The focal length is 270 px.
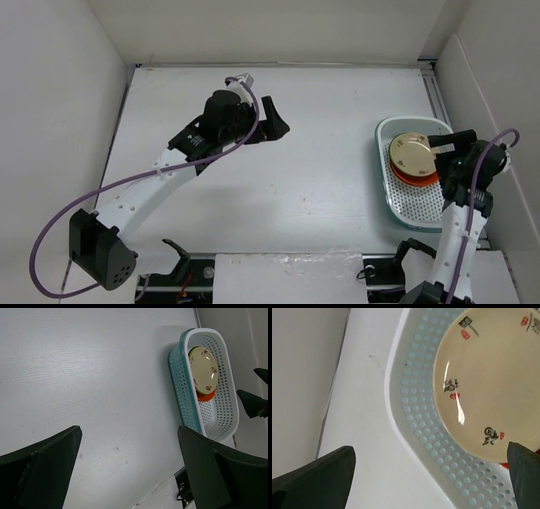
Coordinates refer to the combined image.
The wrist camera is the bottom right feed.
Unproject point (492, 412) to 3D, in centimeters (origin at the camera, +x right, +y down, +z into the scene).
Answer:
(8.5, 0.4, 25.6)

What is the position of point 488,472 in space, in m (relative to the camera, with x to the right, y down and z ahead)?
(0.095, 0.074, 0.299)

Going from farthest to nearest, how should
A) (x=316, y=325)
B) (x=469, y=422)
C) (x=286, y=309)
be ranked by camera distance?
1. (x=316, y=325)
2. (x=286, y=309)
3. (x=469, y=422)

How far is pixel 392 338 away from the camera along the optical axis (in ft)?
1.53

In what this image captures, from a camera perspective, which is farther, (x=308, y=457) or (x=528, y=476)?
(x=308, y=457)

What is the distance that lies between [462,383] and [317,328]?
0.44 m

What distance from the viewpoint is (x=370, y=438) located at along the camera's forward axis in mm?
552

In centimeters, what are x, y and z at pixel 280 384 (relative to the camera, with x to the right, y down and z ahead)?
(-28.4, -5.4, 65.0)

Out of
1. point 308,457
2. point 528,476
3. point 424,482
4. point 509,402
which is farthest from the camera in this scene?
point 308,457

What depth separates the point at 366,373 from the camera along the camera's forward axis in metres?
0.55

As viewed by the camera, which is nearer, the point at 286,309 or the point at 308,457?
the point at 286,309

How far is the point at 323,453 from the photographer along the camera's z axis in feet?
2.53

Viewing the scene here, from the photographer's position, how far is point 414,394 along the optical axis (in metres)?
0.34

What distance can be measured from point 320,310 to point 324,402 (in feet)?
0.82

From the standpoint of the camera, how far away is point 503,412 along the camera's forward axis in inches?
9.69

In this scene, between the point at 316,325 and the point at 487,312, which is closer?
the point at 487,312

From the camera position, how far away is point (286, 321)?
571 millimetres

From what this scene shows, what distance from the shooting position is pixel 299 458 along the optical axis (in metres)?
0.83

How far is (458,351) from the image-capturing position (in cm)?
27.9

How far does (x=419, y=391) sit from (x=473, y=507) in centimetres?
15.7

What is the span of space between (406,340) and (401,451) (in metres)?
0.23

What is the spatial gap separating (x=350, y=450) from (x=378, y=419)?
37.7 centimetres

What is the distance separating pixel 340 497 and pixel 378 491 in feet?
1.43
